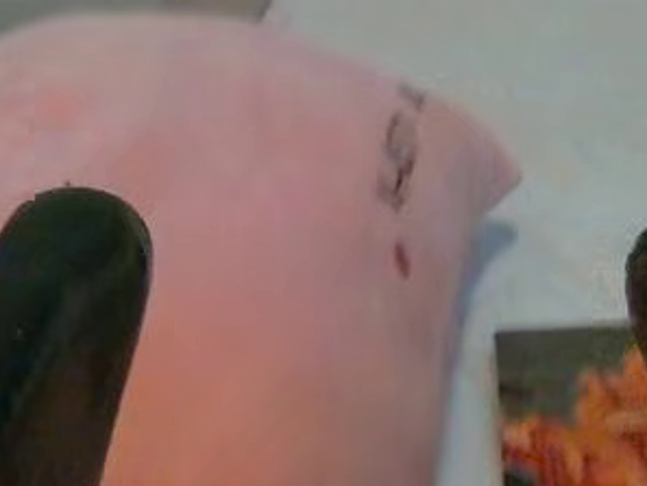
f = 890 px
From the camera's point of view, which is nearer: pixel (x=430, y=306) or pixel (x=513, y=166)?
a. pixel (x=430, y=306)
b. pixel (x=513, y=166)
a.
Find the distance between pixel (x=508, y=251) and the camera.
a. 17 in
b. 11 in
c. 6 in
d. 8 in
a.
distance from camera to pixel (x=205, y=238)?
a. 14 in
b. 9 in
b.
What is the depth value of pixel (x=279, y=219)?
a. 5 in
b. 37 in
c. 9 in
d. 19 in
c.
